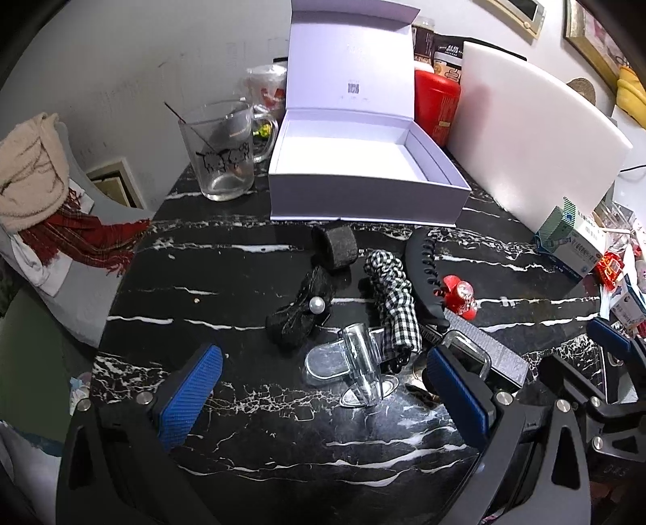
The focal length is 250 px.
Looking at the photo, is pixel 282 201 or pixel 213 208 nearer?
pixel 282 201

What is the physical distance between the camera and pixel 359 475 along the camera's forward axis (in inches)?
5.00

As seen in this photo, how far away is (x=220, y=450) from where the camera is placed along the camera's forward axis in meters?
0.13

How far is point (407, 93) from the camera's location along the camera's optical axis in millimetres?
336

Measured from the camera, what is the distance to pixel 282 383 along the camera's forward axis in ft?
0.55

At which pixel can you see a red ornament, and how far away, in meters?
(460, 292), 0.187 meters

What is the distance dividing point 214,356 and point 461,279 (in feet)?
0.78

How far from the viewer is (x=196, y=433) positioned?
0.14 metres

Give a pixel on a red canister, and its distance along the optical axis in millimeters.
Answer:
(436, 105), 333 millimeters

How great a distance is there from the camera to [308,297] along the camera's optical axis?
176 millimetres

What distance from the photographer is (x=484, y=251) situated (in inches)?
10.17

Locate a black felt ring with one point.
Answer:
(335, 244)

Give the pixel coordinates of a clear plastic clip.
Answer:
[355,364]

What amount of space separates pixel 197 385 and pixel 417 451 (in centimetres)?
15.6

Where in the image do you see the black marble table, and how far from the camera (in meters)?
[283,424], 0.148 meters

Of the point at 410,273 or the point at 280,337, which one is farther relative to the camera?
the point at 410,273

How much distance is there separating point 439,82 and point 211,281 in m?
0.47

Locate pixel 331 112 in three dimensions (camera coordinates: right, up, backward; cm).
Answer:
(1.6, 27.1, -35.4)

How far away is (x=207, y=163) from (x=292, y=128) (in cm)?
20.8

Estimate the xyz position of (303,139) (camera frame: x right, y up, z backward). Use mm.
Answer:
(-32, 233, -385)

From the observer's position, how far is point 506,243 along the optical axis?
0.891ft

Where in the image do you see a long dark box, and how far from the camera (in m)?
(491, 351), 0.154 m

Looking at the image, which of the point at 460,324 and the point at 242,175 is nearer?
the point at 460,324
